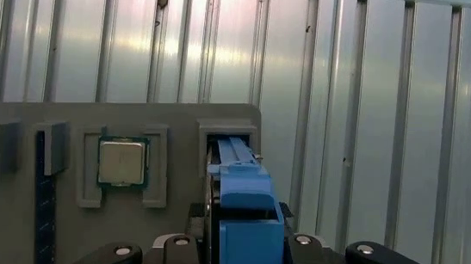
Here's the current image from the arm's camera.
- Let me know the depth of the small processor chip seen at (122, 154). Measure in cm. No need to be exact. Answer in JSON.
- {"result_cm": 24}
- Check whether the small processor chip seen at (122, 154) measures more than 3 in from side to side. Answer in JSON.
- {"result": false}
